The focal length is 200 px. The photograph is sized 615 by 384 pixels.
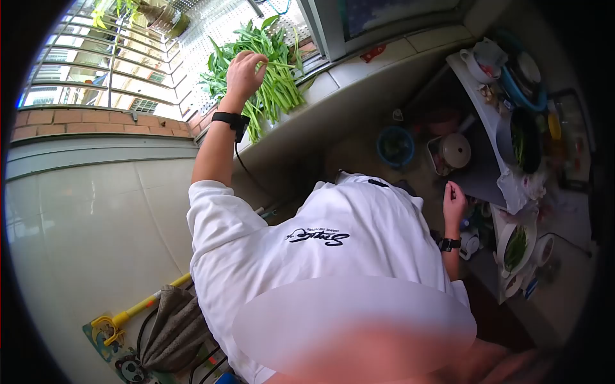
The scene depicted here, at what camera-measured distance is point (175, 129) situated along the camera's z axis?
0.53 meters

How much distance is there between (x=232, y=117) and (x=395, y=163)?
3.186 feet

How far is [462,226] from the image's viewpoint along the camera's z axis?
87.0cm

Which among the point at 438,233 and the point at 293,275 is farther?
the point at 438,233

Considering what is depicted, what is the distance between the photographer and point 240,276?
0.21 metres

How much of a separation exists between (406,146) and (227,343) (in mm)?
1201

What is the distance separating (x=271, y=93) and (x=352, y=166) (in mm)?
960

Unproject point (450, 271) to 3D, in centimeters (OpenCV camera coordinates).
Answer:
(36.9, 19.2, 36.8)

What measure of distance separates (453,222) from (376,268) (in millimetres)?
354

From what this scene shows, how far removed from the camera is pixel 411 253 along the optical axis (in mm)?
257

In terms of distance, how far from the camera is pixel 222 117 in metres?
0.36

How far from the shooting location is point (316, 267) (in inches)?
9.02

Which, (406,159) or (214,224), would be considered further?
(406,159)

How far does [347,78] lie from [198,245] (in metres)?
0.54

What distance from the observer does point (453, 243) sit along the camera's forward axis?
1.322 ft

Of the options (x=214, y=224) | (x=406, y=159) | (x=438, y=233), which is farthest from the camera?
(x=406, y=159)

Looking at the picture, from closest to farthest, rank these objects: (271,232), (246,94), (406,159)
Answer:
(271,232), (246,94), (406,159)

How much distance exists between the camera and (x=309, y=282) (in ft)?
0.69

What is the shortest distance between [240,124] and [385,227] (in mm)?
366

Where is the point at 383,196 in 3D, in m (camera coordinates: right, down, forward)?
(0.159, 0.001, 0.371)

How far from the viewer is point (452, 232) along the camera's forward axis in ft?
1.33

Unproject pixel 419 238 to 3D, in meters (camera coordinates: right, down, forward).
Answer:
(0.192, 0.072, 0.282)
